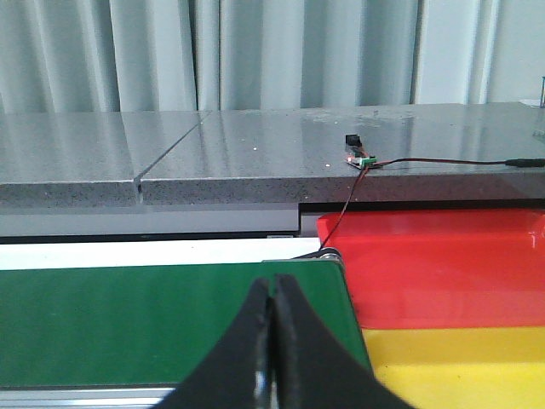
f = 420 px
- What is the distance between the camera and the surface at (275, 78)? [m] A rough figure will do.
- 1.20 meters
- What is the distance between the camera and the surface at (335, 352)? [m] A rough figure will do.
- 0.08 meters
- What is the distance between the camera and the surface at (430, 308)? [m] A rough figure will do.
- 0.44 meters
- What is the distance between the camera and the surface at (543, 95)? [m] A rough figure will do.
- 1.10 meters
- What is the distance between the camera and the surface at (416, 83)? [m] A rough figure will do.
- 1.19 meters
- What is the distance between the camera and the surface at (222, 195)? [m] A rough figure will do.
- 0.58 meters
